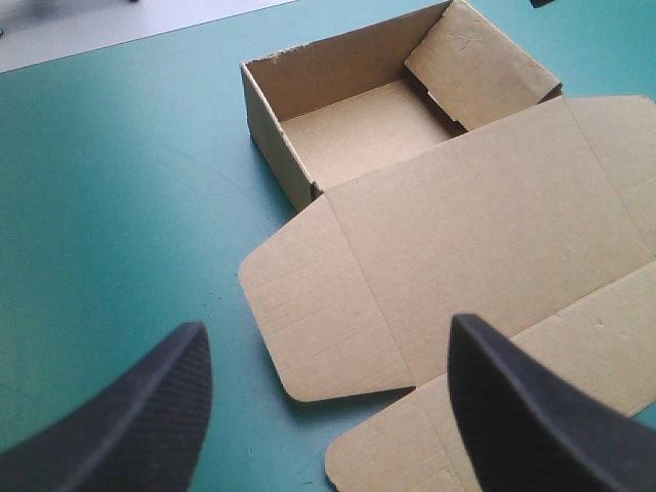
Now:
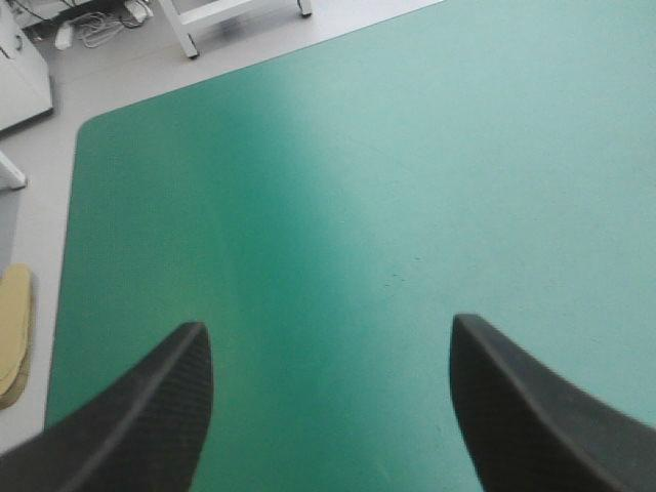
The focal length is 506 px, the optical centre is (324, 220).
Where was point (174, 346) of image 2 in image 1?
on the gripper
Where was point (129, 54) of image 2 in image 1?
out of view
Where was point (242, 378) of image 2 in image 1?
[37, 422]
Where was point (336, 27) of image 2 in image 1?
[167, 16]
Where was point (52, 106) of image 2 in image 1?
out of view
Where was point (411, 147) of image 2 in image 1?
[231, 158]
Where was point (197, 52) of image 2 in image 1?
[2, 30]
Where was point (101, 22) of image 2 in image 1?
out of view
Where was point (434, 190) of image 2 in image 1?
[253, 203]
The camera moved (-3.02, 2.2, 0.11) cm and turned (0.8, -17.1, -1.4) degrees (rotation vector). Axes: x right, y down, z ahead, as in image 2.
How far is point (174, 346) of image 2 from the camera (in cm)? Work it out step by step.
Match in image 1: it moves with the camera, so can't triangulate
Depth ≈ 10.2 cm
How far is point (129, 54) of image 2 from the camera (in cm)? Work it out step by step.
Match in image 1: out of view, so can't triangulate
Depth ≈ 258.2 cm
